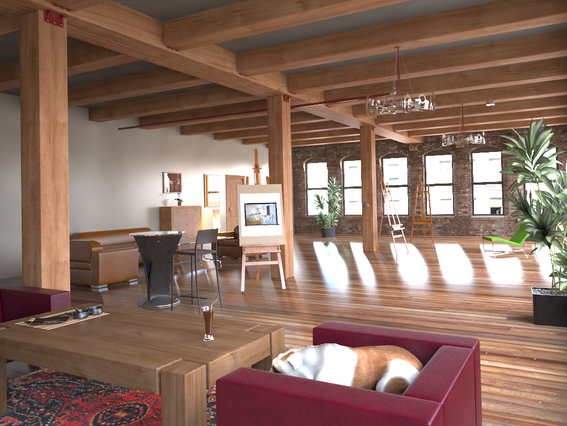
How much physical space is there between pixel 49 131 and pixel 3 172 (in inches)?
213

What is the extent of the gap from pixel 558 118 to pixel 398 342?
40.4ft

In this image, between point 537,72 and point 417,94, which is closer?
point 417,94

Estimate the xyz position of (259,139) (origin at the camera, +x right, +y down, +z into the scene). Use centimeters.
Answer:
(-76, -159, 1541)

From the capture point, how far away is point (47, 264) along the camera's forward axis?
442 cm

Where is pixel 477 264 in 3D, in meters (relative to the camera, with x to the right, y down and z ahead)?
(3.72, 1.42, 9.44)

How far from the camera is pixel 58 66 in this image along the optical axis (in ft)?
15.0

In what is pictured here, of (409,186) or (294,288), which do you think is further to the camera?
(409,186)

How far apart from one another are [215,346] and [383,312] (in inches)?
136

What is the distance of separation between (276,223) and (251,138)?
8.41 metres

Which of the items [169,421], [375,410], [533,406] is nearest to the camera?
[375,410]

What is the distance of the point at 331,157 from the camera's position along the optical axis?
17688 mm

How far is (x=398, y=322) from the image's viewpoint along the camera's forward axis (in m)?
5.17

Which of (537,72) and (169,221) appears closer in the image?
(537,72)

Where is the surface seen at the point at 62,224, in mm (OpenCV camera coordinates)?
(-2056, 322, 4571)

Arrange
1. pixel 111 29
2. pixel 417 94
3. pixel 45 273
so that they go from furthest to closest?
pixel 417 94
pixel 111 29
pixel 45 273

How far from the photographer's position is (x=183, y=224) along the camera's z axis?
12601mm

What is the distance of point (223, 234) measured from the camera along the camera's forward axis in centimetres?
1175

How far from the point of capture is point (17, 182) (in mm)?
9219

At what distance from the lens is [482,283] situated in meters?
7.39

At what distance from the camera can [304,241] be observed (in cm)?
1558

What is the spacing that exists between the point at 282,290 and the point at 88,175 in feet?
18.7

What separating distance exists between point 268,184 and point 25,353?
511cm
